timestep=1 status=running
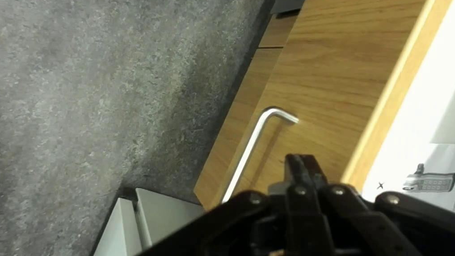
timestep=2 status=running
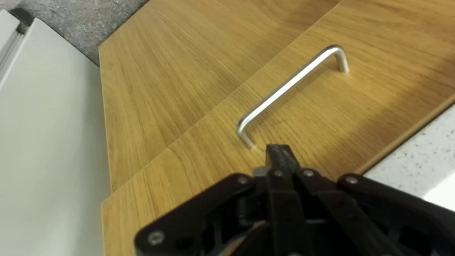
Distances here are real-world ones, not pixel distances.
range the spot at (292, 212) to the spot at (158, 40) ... 504 mm.
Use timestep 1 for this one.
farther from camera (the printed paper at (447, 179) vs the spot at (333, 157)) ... The printed paper at (447, 179).
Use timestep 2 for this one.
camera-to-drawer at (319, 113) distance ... 214 mm.
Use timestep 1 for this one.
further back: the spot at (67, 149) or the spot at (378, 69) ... The spot at (67, 149).
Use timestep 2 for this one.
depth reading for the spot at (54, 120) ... 449 mm.
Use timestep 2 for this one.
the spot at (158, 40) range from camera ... 522 mm.
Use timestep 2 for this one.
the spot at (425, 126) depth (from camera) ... 166 mm.
